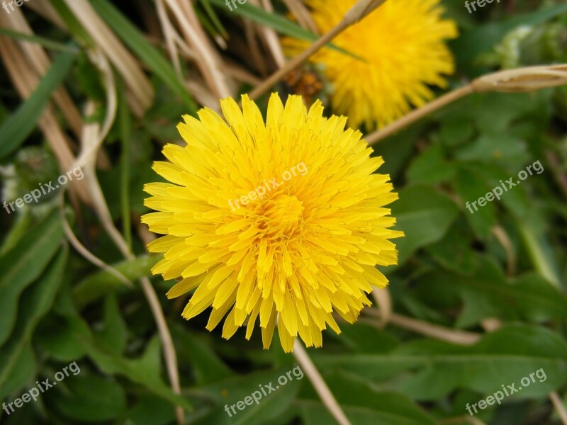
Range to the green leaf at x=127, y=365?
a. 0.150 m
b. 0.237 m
a. 0.150 m
